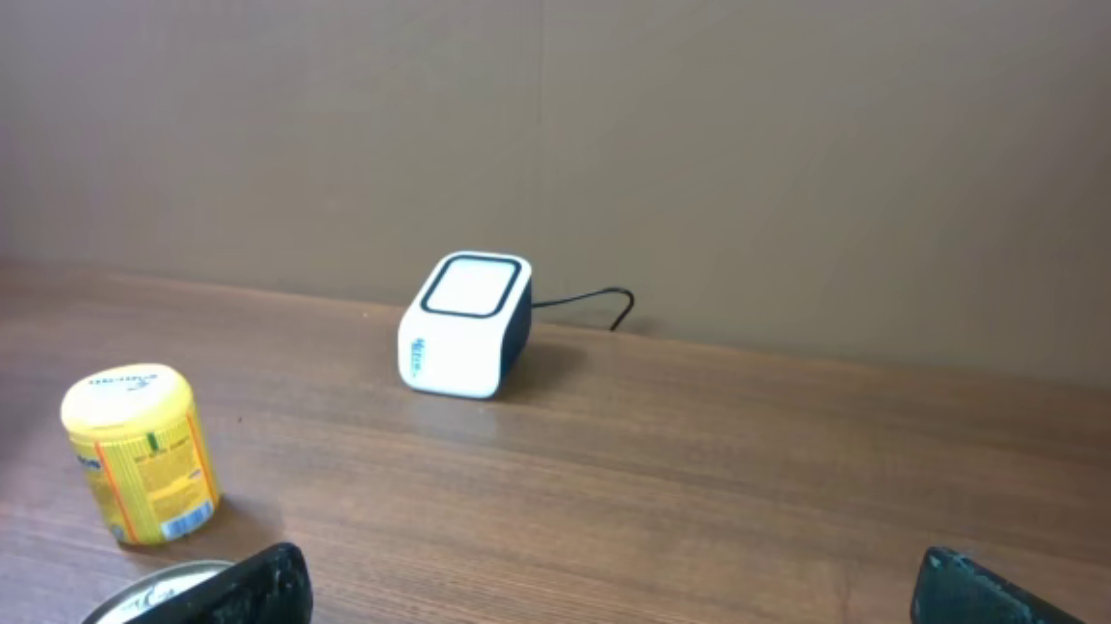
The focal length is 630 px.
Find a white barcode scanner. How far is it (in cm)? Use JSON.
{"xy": [466, 325], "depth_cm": 50.6}
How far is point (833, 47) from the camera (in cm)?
52.4
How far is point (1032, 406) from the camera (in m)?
0.546
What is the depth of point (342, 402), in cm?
50.8
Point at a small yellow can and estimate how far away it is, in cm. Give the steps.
Location: (126, 408)
Edges: (113, 369), (176, 535)
Apparent span = √((176 − 113)² + (535 − 369)²) = 178 px
True span ≈ 10.0 cm
Depth = focal length × true span / apparent span = 630 × 10.0 / 178 = 35.4 cm
